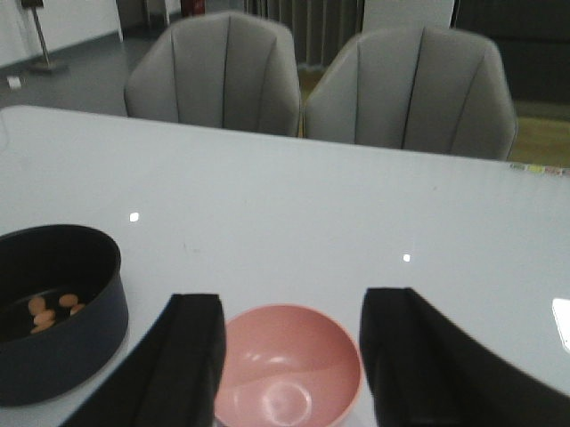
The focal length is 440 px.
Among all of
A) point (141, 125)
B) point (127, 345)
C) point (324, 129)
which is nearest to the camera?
point (127, 345)

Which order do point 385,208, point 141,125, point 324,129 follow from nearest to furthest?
point 385,208 < point 141,125 < point 324,129

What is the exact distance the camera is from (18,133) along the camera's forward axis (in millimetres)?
932

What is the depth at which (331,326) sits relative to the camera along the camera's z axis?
403mm

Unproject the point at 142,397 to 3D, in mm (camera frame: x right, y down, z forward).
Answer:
(-23, 32, 74)

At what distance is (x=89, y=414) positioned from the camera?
0.070m

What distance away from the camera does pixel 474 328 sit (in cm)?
47.7

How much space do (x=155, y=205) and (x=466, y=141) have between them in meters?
0.725

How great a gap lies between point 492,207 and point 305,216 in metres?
0.291

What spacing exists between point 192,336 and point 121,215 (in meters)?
0.620

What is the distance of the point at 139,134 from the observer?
36.76 inches

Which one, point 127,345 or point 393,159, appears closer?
point 127,345

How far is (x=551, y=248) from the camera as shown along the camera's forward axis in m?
0.598

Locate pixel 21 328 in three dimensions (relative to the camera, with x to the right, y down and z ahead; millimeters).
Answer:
(-274, 132, 466)

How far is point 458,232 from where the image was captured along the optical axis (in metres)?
0.630

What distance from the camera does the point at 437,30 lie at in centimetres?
107.2

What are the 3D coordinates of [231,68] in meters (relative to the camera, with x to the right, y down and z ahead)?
(-0.140, -0.368, 1.205)

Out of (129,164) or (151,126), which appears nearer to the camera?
(129,164)

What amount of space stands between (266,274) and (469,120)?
706 millimetres

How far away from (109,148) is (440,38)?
79.8 cm

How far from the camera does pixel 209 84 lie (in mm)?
1224

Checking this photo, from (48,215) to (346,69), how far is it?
751 millimetres

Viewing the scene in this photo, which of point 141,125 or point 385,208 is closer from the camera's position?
point 385,208
